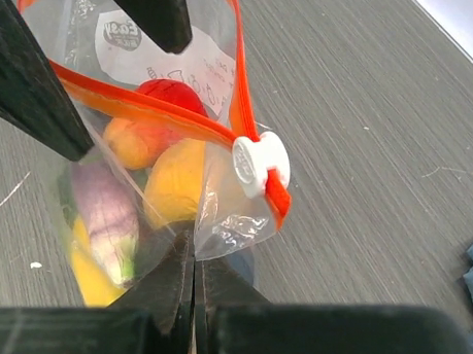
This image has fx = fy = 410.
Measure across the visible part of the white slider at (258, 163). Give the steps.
Actual size ≈ 1.4 cm
Edges: (235, 171), (286, 154)
Apparent size = √((286 − 235)² + (171 − 154)²) = 54 px
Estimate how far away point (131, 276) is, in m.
0.18
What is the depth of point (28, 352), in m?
0.03
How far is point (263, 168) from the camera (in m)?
0.10
